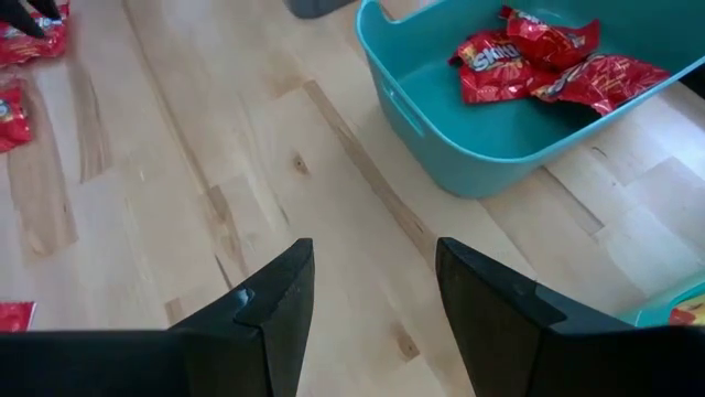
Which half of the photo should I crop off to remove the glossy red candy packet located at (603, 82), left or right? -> right
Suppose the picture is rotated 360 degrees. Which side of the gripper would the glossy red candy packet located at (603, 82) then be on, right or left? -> right
